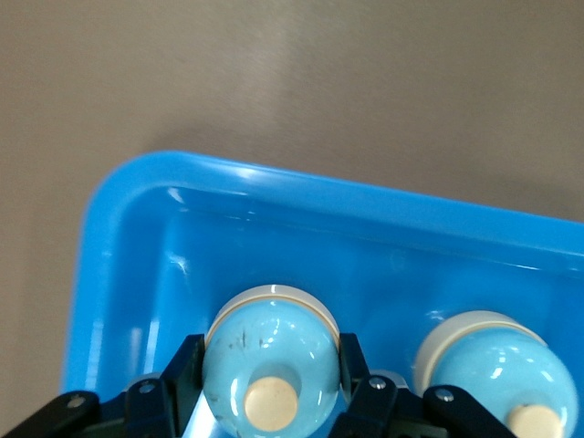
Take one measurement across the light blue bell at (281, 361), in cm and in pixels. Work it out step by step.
True span ≈ 5.3 cm
Edges: (203, 361), (339, 361)
Span in pixels = 339 - 203 = 136 px
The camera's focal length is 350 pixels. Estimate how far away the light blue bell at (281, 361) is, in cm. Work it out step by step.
Distance = focal length × true span / span in pixels = 350 × 5.3 / 136 = 13.6 cm
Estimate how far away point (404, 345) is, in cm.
17.6
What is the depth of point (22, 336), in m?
0.176
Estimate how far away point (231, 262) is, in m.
0.170
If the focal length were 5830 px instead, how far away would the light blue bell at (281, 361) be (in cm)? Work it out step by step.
Distance = focal length × true span / span in pixels = 5830 × 5.3 / 136 = 227.2 cm
